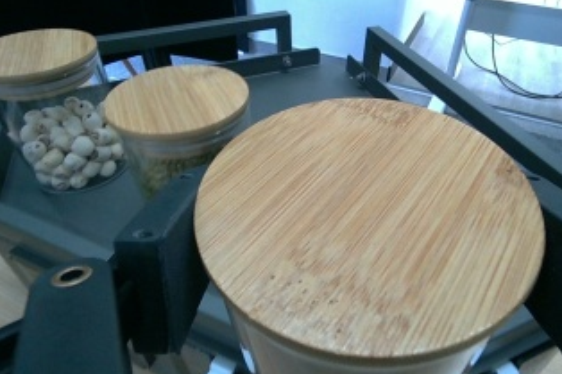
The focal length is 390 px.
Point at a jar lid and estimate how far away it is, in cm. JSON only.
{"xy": [367, 221], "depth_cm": 6.9}
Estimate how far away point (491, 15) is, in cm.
159.4
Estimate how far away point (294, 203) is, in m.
0.073
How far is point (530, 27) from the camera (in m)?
1.578
